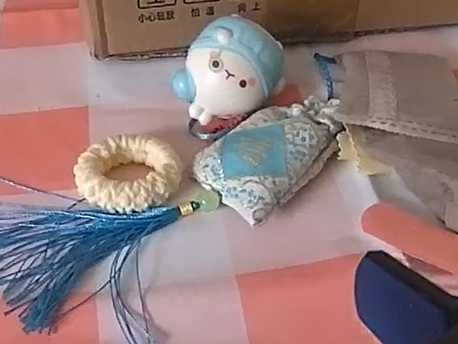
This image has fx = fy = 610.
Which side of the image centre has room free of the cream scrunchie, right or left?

right

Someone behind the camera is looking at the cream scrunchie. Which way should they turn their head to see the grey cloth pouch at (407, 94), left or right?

right

